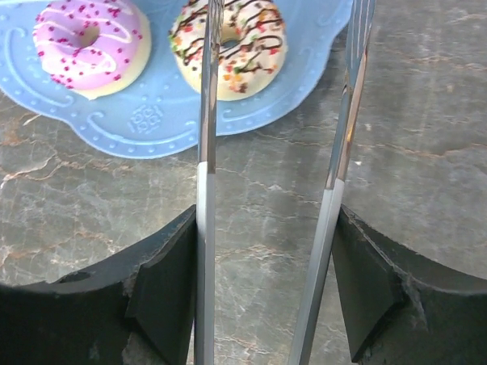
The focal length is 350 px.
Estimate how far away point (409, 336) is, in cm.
6.6
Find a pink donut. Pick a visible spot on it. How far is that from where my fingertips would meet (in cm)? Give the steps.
Where the fingertips would meet: pixel (268, 211), depth ≈ 15.0 cm
Pink donut: pixel (91, 29), depth ≈ 21.5 cm
Ahead = object depth − fingertip depth = 21.5 − 15.0 = 6.5 cm
Right of the fingertips ≈ -11.0 cm
Down from the fingertips ≈ -10.6 cm
Distance = √(ahead² + right² + down²) = √(6.5² + (-11.0)² + (-10.6)²) = 16.6 cm
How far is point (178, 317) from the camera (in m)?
0.101
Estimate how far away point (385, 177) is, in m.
0.218
